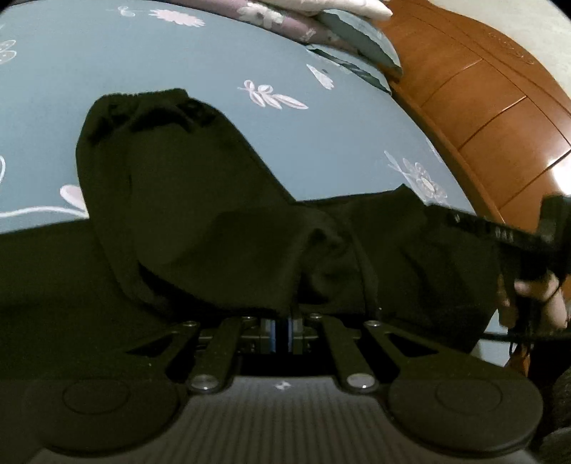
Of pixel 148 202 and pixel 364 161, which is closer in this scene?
pixel 148 202

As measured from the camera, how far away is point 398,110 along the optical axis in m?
0.850

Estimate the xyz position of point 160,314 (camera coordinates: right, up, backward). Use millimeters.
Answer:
(-73, -43, -141)

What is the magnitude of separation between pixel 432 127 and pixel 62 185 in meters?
1.062

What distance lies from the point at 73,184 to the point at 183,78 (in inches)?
8.99

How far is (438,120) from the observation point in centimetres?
81.5

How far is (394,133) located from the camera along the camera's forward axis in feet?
2.047

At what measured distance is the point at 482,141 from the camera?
0.671 meters

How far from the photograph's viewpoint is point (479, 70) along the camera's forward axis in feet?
2.159

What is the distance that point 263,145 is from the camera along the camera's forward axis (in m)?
0.293

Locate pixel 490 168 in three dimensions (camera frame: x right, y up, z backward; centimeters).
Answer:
(67.9, 23.8, -65.3)

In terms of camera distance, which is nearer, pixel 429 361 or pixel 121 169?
pixel 429 361

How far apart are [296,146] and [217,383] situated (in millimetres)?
309

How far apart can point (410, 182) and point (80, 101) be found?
55.1 cm

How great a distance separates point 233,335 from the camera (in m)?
0.089

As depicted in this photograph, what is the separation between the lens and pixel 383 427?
0.044m

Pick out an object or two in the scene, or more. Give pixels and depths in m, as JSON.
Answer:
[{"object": "gathered cuff", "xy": [142, 97], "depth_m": 0.210}, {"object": "blue-grey pillow", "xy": [360, 36], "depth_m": 0.753}]
